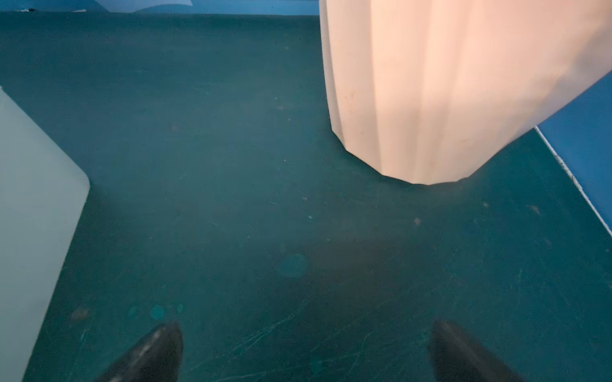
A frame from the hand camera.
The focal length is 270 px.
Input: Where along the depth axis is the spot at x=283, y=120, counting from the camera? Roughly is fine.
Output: 26 cm.
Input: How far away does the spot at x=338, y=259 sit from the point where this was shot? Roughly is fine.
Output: 19 cm.
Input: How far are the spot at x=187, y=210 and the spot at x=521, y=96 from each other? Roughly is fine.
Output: 21 cm.
